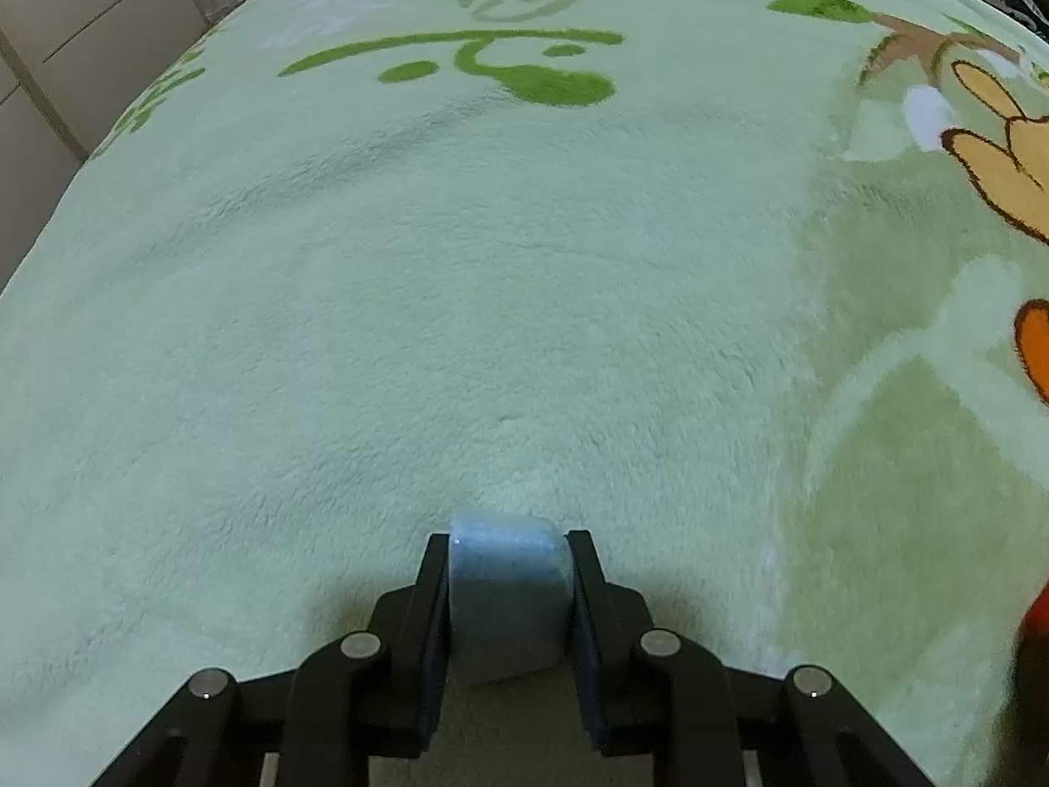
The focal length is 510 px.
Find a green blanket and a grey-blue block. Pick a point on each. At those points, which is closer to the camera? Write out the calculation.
Green blanket: pixel (440, 276), depth ≈ 14.1 cm
Grey-blue block: pixel (510, 592), depth ≈ 8.7 cm
Compare the depths: 8.7 < 14.1
Answer: grey-blue block
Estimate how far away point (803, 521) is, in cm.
10.1
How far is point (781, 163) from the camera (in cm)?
15.0
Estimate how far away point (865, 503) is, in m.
0.101
